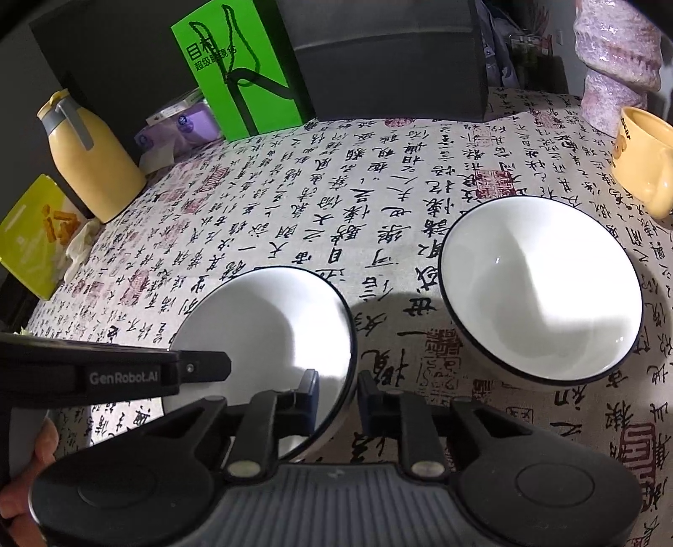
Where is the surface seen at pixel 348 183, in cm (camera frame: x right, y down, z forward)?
(1.2, -12.8, 31.7)

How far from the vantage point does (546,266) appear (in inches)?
6.68

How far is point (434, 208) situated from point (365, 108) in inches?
9.60

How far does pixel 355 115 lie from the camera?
410 millimetres

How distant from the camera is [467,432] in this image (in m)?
0.068

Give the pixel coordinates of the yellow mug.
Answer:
(643, 155)

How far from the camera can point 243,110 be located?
455mm

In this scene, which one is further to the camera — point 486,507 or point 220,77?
point 220,77

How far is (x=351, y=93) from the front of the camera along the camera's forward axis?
37.9cm

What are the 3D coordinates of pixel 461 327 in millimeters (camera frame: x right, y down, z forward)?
(54, 10, 129)

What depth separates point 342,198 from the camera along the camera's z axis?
0.997 ft

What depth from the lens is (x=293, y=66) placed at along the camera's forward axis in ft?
1.270

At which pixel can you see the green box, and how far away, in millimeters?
(248, 71), 385 millimeters

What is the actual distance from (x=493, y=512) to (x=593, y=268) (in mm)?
167

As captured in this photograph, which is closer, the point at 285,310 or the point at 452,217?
the point at 285,310

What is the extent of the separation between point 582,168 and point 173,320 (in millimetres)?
461

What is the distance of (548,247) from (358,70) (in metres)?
0.351

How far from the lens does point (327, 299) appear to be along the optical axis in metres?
0.150

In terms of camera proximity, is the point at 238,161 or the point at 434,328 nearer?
the point at 434,328
